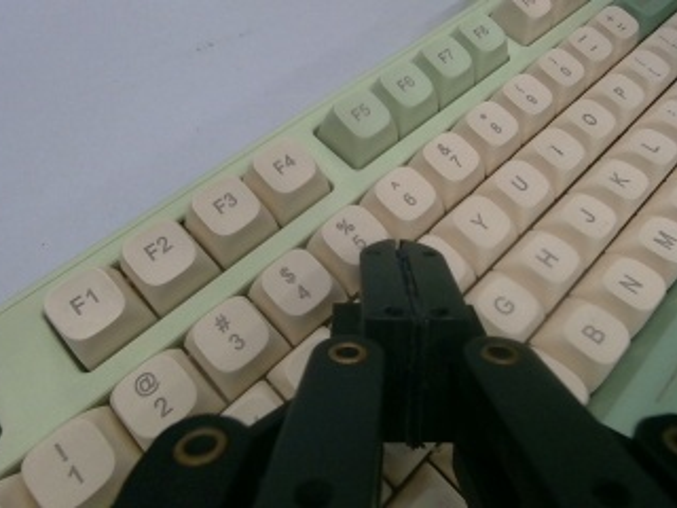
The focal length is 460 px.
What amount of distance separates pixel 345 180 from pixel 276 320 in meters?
0.047

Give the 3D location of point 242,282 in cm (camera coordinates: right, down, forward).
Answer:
(-2.4, 0.7, 11.3)

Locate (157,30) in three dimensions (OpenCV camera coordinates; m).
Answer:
(-0.083, -0.103, 0.212)

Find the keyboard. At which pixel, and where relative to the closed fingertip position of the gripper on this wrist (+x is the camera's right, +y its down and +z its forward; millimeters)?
(559, 138), offset (54, -42, 23)

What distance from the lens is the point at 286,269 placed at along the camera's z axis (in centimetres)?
10.8

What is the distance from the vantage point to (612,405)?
99mm

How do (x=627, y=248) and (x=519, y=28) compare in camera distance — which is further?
(x=519, y=28)

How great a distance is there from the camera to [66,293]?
0.331ft

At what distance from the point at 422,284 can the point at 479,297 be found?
0.036 m

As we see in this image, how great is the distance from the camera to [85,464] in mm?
88

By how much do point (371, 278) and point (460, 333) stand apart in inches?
0.78

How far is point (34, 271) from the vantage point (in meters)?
0.148

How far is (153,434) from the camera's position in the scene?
9.1 cm

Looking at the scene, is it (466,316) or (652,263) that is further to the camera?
(652,263)

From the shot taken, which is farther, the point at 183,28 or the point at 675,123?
the point at 183,28

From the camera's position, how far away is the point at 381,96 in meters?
0.137

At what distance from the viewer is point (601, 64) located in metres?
0.154

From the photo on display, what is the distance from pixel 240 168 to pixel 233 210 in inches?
0.64
